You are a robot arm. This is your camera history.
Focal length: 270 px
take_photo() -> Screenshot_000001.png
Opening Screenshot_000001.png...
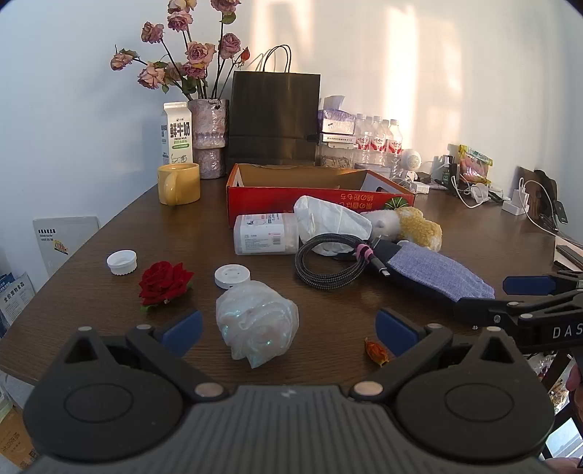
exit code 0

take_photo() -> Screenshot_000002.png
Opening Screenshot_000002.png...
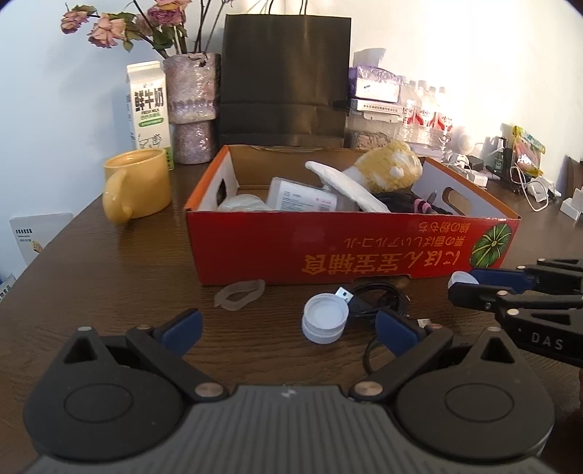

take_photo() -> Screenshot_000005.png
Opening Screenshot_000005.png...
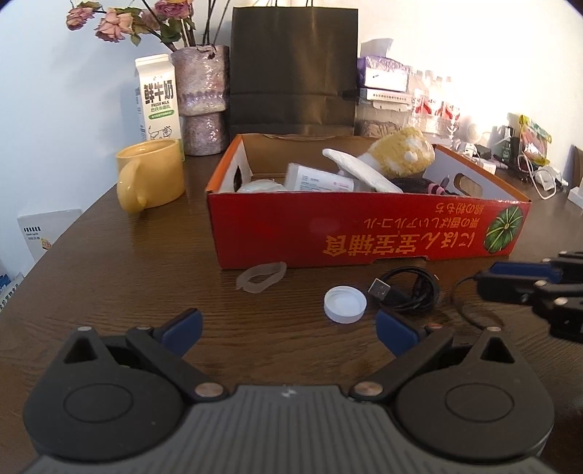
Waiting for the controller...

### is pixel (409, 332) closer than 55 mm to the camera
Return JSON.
{"value": false}

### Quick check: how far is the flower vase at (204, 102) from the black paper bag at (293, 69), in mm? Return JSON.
{"value_mm": 188}

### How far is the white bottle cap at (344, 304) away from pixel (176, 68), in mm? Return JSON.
{"value_mm": 531}

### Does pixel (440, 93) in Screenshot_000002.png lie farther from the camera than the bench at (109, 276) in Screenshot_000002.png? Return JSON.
{"value": true}

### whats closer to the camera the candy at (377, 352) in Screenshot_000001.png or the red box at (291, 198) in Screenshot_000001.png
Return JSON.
{"value": "candy"}

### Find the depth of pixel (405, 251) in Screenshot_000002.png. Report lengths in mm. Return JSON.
{"value_mm": 216}

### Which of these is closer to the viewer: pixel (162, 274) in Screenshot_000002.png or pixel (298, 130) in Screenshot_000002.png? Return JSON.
{"value": "pixel (162, 274) in Screenshot_000002.png"}

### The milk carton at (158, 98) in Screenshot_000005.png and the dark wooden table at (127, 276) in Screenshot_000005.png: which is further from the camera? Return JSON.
{"value": "milk carton"}

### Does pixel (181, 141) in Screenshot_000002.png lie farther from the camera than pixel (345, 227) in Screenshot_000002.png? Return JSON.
{"value": true}

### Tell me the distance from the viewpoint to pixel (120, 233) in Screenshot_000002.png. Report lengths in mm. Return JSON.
{"value_mm": 294}

